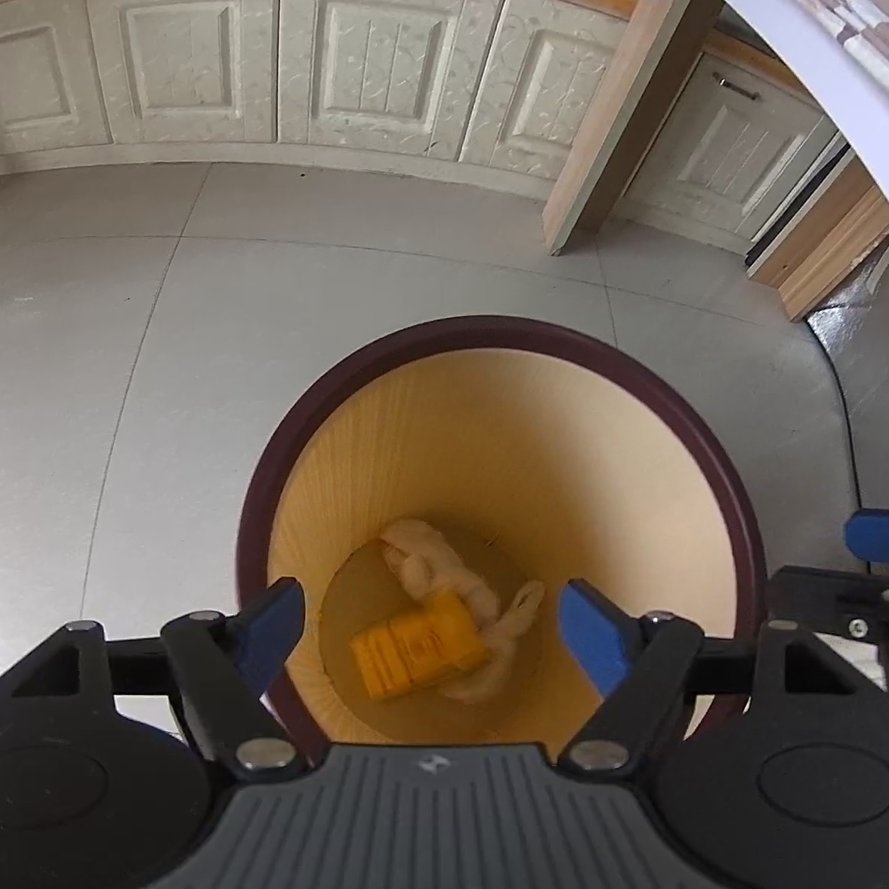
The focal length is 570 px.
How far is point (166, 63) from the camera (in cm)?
72.4
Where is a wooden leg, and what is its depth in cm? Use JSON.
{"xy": [623, 119], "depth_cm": 71.0}
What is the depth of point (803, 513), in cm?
89.3
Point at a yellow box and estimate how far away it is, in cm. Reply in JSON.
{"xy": [419, 652], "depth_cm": 40.4}
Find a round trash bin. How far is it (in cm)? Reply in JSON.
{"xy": [612, 449], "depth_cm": 32.5}
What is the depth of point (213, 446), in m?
0.746
